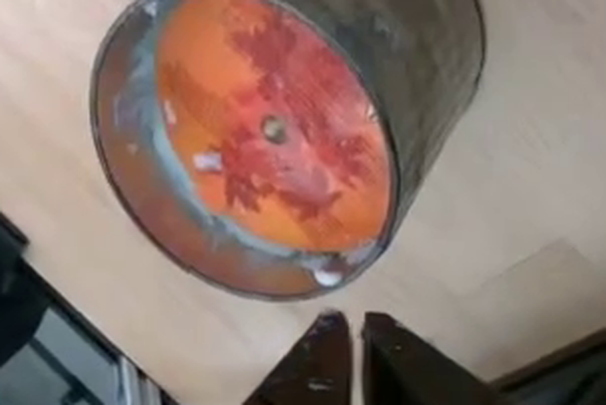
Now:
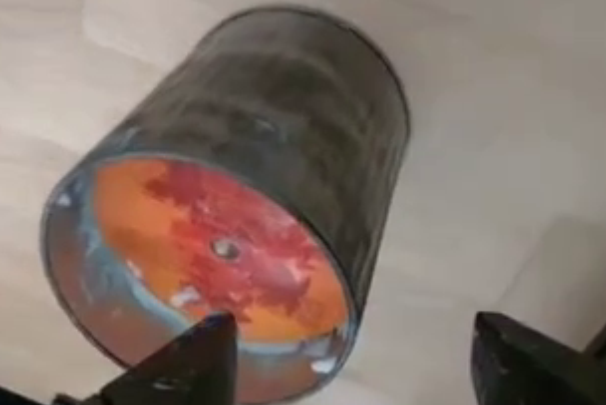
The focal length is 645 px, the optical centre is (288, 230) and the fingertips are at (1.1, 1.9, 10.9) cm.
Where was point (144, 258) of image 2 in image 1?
[185, 106]
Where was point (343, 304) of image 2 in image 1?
[374, 233]
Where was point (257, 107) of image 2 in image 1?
[380, 7]
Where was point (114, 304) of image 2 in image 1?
[133, 138]
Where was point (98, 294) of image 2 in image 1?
[124, 122]
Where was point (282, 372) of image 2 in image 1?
[266, 270]
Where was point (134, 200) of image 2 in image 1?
[209, 42]
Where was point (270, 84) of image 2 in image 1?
out of view
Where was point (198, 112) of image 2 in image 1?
out of view
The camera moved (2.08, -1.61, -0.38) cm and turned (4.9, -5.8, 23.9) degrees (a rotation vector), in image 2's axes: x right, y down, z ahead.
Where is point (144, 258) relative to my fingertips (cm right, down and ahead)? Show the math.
Same point in image 1: (185, 106)
Lens distortion: small
Without the rotation = (185, 106) rotated by (-4.9, 5.8, -23.9) degrees = (221, 200)
Shift in x = 221 − 144 = 77 px
Pixels from centre = 221 − 288 = -67 px
Depth = (focal length × move right − pixels from centre × move ahead) / shift = (645 × 2.08 − (-67) × (-0.38)) / 77 = (1341.6 − 25.46) / 77 = 1316.14 / 77 = 17.1 cm
Right of the camera = (x − centre x) × depth / focal length = (144 − 288) × 17.1 / 645 = -3.8 cm
Down from the camera = (y − centre y) × depth / focal length = (258 − 230) × 17.1 / 645 = 0.7 cm
Offset = (right, down, depth) − fingertips = (-3.8, 0.7, 17.1) − (1.1, 1.9, 10.9) = (-4.9, -1.2, 6.2) cm
Is that point where the fingertips would close? no
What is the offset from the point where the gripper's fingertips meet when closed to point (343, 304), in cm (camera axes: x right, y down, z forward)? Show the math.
Same point in image 1: (374, 233)
Lens distortion: small
Without the rotation = (374, 233) rotated by (-4.9, 5.8, -23.9) degrees = (445, 238)
Shift in x = 445 − 343 = 102 px
Pixels from centre = 445 − 288 = 157 px
Depth = (focal length × move right − pixels from centre × move ahead) / shift = (645 × 2.08 − 157 × (-0.38)) / 102 = (1341.6 − (-59.66)) / 102 = 1401.26 / 102 = 13.7 cm
Right of the camera = (x − centre x) × depth / focal length = (343 − 288) × 13.7 / 645 = 1.2 cm
Down from the camera = (y − centre y) × depth / focal length = (304 − 230) × 13.7 / 645 = 1.6 cm
Offset = (right, down, depth) − fingertips = (1.2, 1.6, 13.7) − (1.1, 1.9, 10.9) = (0.1, -0.3, 2.8) cm
Is that point where the fingertips would close? no
